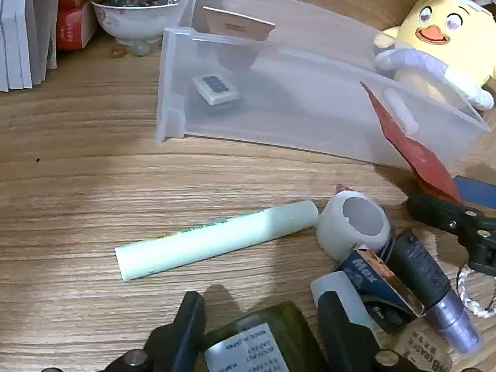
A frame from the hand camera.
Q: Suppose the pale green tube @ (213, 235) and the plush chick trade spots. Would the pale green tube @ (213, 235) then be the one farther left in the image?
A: no
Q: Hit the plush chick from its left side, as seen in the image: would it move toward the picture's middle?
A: no
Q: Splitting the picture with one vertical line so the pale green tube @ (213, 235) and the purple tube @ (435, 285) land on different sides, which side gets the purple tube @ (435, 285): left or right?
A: right
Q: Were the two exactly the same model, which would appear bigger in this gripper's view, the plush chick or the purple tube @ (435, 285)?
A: the purple tube
